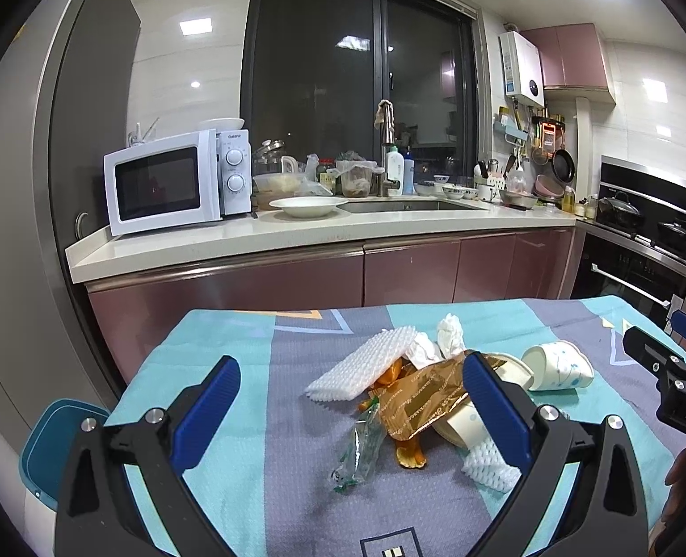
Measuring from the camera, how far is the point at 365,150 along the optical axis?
50.52 inches

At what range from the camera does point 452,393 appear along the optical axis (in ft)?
0.630

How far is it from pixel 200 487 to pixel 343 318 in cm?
29.9

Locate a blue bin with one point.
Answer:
[53,446]

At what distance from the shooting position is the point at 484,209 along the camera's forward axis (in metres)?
0.992

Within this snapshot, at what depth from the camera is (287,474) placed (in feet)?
0.594

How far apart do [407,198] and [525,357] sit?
1.050 m

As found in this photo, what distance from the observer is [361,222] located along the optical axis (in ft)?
2.213

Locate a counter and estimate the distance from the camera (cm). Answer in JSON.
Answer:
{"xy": [304, 236], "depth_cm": 61.2}

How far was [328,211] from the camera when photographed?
73.7cm

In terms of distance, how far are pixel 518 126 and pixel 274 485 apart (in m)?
2.151

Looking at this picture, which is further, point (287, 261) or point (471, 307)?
point (287, 261)

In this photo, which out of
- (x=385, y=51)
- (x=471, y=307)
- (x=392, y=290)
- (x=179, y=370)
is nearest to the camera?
(x=179, y=370)

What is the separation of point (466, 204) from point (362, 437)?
3.845 feet

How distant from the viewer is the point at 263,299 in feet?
2.051

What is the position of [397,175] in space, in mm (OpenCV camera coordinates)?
(243, -467, 1173)

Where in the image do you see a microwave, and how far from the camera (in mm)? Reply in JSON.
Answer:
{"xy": [170, 182], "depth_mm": 593}

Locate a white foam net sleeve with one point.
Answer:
[355, 370]

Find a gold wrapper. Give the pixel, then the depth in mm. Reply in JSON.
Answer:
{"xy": [420, 397], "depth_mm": 211}

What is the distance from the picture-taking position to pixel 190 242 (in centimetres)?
52.8

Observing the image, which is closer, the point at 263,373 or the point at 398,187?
the point at 263,373

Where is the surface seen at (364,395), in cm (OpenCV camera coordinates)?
(2.2, 12.3, 26.9)

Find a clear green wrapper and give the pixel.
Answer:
(362, 450)
